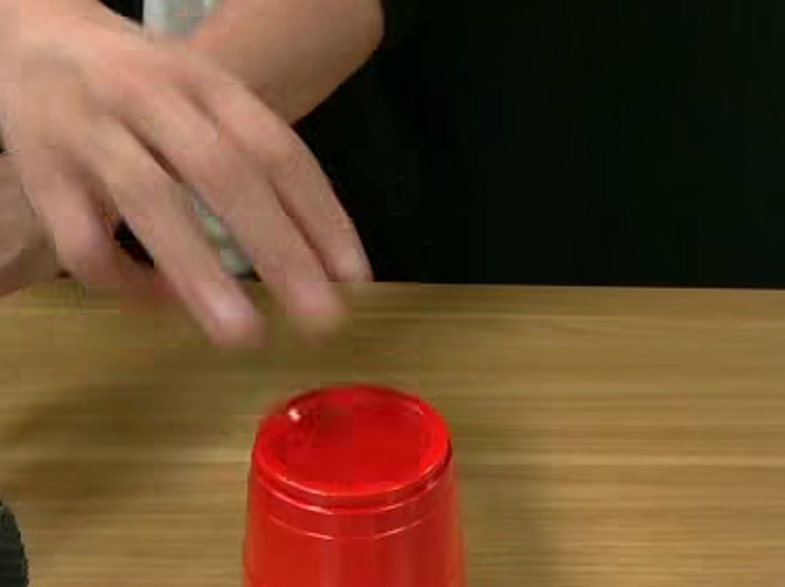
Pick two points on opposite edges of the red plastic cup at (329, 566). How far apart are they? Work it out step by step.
Physical size ≈ 6.6 cm
Edges: (246, 566), (464, 566)
Size in the image = 464 − 246 = 218 px
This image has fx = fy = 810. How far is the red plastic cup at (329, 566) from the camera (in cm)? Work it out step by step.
Distance = focal length × physical size / size in the image = 810 × 6.6 / 218 = 24.5 cm
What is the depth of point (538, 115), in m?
0.815
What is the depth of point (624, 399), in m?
0.488
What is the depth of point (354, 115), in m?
0.678
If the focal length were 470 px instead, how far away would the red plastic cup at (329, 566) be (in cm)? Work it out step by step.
Distance = focal length × physical size / size in the image = 470 × 6.6 / 218 = 14.2 cm
